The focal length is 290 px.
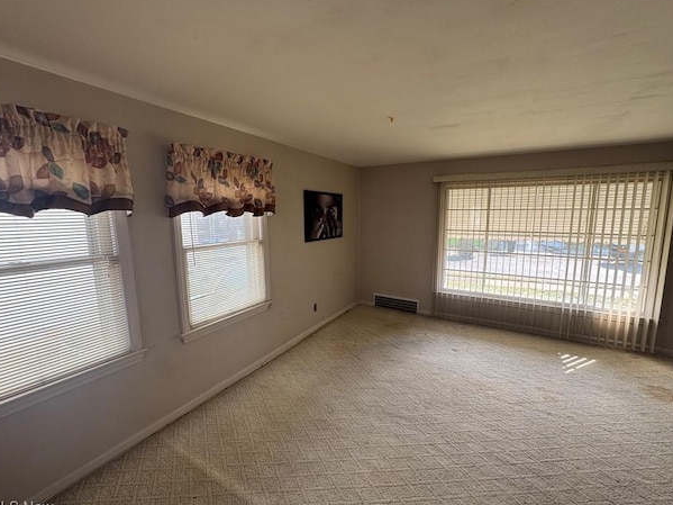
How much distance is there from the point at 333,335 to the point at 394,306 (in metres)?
1.33

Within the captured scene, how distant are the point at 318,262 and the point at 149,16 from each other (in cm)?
288

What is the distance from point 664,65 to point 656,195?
218 centimetres

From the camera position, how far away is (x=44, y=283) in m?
1.56

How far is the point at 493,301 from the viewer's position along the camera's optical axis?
3.82m

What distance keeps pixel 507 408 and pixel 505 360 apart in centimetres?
83

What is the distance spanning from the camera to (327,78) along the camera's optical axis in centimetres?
161

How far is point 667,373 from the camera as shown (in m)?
2.66

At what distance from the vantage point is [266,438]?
79.6 inches

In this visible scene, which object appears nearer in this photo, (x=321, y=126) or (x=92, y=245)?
(x=92, y=245)

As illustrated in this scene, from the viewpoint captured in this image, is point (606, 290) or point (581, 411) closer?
point (581, 411)

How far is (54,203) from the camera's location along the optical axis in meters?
1.49

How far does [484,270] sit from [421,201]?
1.27 meters

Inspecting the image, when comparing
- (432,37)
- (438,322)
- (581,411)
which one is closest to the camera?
(432,37)

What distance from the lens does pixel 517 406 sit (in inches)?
90.5

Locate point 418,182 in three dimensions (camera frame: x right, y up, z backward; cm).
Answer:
(119, 101, -417)

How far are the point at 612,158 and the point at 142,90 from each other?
432 centimetres

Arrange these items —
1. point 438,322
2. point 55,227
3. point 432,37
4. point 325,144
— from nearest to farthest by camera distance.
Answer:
point 432,37, point 55,227, point 325,144, point 438,322

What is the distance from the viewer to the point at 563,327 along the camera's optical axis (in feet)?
11.3

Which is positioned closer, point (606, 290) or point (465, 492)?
point (465, 492)

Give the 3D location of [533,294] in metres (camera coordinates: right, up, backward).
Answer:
(2.47, -0.52, -3.59)

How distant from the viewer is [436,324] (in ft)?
13.0

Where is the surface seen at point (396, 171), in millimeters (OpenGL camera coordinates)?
(893, 1208, -4315)
